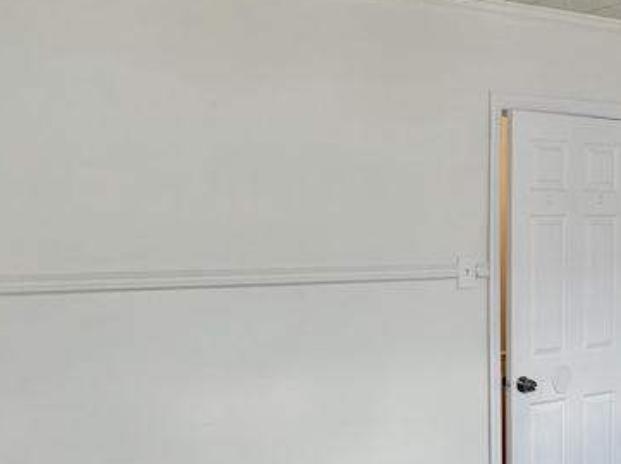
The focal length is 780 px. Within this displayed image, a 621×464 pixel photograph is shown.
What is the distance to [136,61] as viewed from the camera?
256 cm

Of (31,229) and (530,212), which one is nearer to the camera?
(31,229)

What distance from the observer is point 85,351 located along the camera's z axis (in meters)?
2.47

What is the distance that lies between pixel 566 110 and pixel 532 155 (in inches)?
10.4

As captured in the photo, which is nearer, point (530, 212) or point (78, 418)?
point (78, 418)

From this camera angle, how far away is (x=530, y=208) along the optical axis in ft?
10.6

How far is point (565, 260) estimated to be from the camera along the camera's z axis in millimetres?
3316

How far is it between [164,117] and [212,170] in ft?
0.77

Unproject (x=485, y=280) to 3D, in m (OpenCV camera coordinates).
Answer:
(0.71, 0.20, 3.15)

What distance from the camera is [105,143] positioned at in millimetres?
2513

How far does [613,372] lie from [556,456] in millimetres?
472

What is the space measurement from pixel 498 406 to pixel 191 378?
4.32 feet

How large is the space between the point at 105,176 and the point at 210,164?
35cm

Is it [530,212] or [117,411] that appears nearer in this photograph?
[117,411]

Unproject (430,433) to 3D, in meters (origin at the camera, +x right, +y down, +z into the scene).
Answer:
(0.47, 0.80, 3.04)

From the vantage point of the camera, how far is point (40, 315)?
242 cm

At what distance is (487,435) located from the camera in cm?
316

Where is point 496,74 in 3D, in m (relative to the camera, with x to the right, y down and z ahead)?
(0.75, -0.63, 3.19)

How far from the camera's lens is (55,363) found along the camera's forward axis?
244 centimetres

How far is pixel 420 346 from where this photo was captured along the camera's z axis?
3.02 metres

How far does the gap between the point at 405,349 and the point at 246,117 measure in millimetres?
1060
